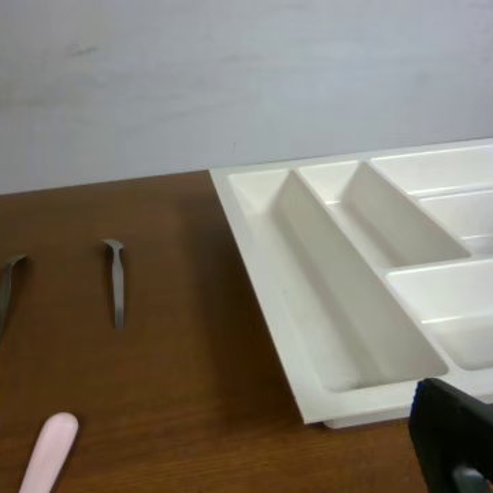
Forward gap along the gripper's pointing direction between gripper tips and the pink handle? 0.13 meters
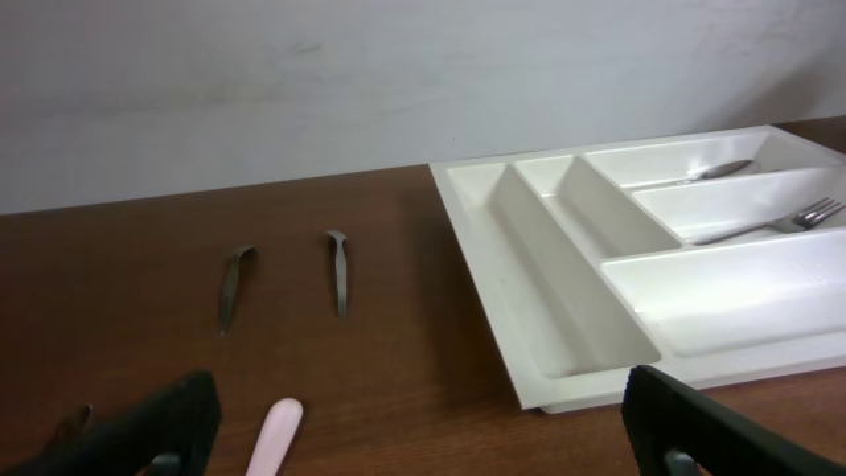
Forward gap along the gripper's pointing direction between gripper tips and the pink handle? 0.13 meters
